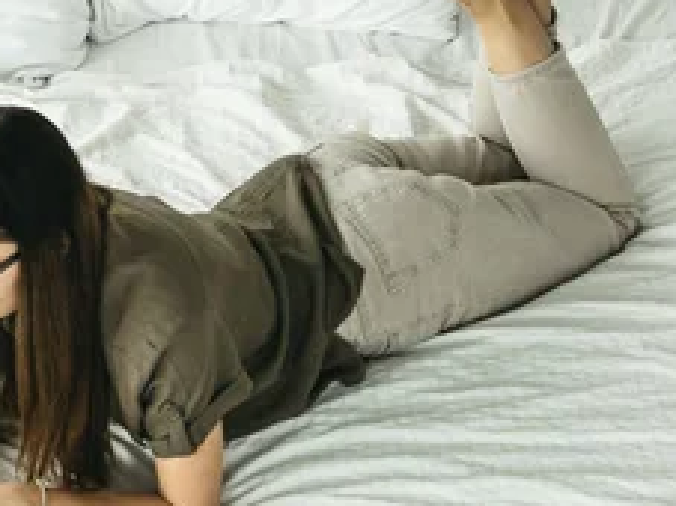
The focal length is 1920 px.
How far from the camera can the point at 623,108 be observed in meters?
2.70

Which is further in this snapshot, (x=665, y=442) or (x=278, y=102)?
(x=278, y=102)

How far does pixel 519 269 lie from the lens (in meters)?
2.25

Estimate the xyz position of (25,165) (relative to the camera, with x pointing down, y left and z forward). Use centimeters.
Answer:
(-8, 28, 168)

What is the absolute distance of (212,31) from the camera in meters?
2.96

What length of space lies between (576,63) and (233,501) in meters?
1.08

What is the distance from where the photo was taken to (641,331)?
2222mm

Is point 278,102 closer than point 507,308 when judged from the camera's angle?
No

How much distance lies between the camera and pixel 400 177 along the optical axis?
2.20m

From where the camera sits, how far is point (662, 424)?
208cm

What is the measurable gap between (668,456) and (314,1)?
1.15m

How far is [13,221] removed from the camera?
168 cm

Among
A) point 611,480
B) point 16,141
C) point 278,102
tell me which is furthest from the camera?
point 278,102

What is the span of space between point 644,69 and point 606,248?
0.53 m

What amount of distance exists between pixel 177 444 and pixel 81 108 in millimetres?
999

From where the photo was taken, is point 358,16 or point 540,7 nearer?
point 540,7

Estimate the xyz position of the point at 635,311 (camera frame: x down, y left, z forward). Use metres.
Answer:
(0.07, -0.34, 2.25)

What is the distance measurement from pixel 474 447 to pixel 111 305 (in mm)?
471

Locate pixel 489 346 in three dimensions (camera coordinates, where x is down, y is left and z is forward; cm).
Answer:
(11, -17, 219)

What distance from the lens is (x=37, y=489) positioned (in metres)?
1.87

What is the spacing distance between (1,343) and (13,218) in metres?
0.25

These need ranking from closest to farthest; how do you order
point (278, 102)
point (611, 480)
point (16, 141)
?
point (16, 141)
point (611, 480)
point (278, 102)

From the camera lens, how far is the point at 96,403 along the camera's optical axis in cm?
183
